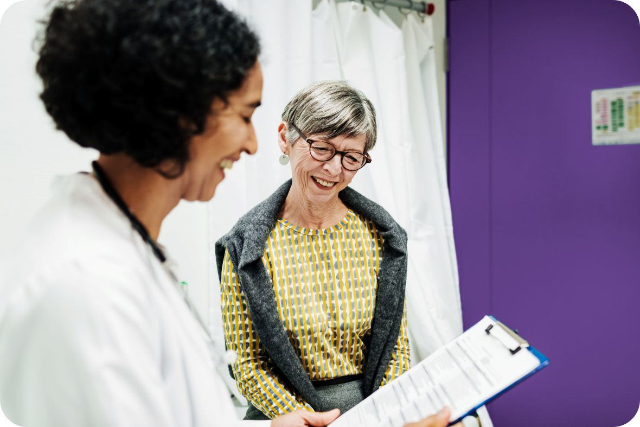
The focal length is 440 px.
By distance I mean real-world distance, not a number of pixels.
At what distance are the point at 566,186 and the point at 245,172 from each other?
132 centimetres

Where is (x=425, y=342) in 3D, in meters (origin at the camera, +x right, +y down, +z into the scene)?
(0.44, 0.54, 1.86)

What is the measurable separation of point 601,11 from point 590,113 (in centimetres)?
39

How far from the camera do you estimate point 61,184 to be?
1.85 feet

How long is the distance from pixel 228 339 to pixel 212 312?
1.16ft

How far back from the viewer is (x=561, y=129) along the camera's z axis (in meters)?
1.84

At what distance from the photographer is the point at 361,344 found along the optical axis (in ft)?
3.90

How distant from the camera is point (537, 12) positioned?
1.85 metres

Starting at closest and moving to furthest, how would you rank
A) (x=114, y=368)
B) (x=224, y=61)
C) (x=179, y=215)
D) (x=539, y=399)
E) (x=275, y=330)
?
1. (x=114, y=368)
2. (x=224, y=61)
3. (x=275, y=330)
4. (x=179, y=215)
5. (x=539, y=399)

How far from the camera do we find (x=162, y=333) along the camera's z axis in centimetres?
52

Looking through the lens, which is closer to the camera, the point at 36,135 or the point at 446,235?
the point at 36,135

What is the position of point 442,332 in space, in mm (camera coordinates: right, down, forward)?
(526, 508, 1889)

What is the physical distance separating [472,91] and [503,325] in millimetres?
1397

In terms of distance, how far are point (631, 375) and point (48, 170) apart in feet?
7.19

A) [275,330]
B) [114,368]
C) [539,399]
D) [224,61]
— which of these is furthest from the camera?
[539,399]

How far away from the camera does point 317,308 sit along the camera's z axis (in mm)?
1134

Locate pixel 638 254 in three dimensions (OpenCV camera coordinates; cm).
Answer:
(123, 16, 171)

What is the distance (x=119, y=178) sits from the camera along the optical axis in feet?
1.89

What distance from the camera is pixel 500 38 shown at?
1.94 m

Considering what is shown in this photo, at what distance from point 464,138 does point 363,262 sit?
1.15 metres

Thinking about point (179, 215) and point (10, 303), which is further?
point (179, 215)

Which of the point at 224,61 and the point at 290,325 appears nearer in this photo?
the point at 224,61

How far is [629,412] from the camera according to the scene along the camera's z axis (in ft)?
5.87
